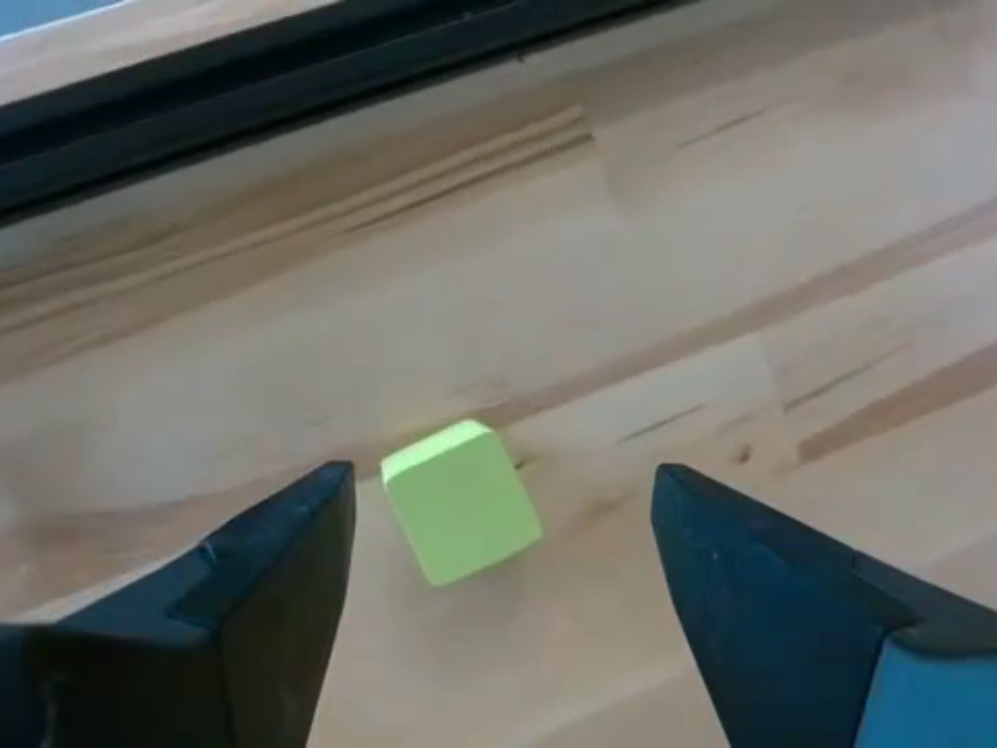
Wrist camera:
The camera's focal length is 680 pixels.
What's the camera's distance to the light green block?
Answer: 159 mm
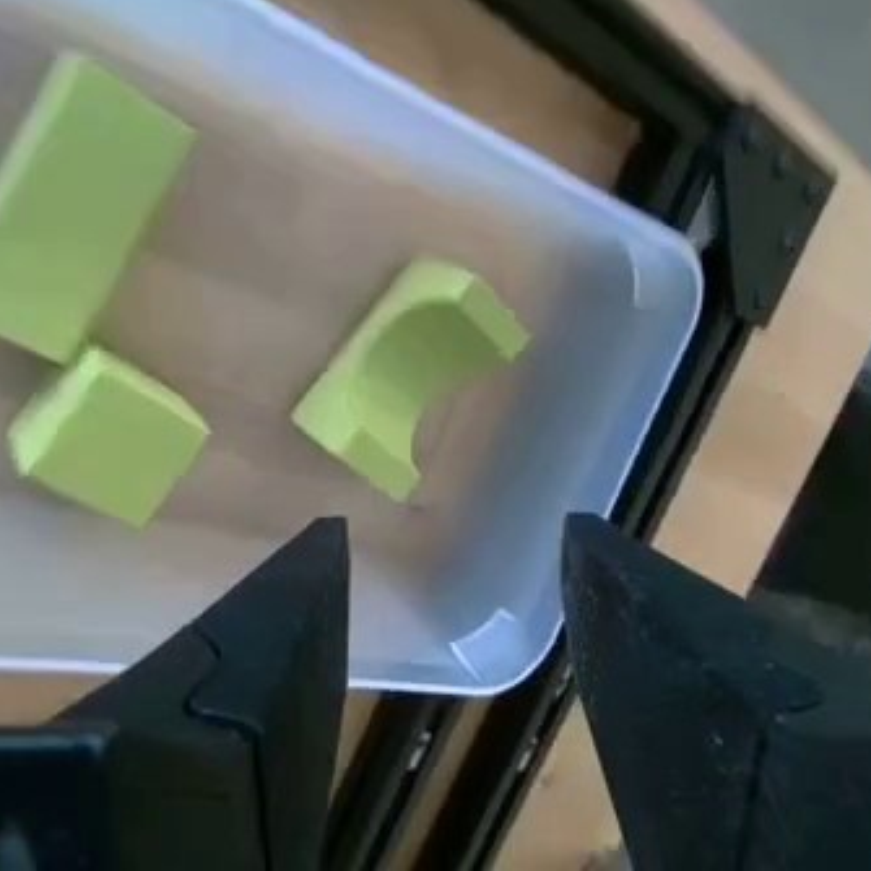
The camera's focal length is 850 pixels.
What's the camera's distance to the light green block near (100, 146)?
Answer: 182 mm
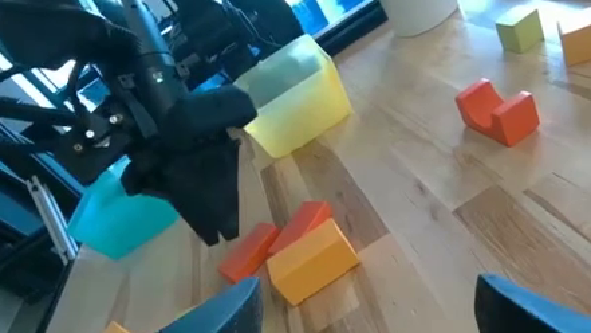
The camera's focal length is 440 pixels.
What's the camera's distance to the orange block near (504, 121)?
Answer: 321 mm
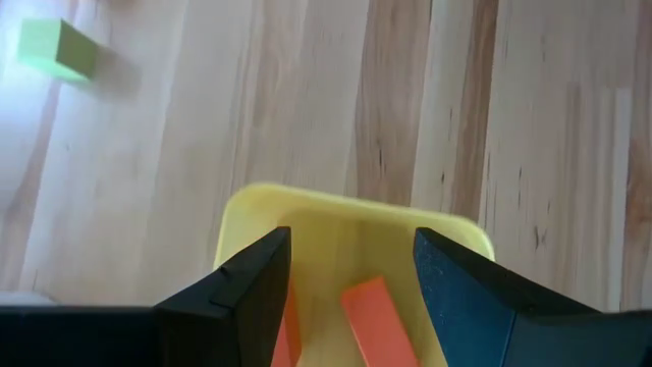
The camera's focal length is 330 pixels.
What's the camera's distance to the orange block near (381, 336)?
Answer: 190 mm
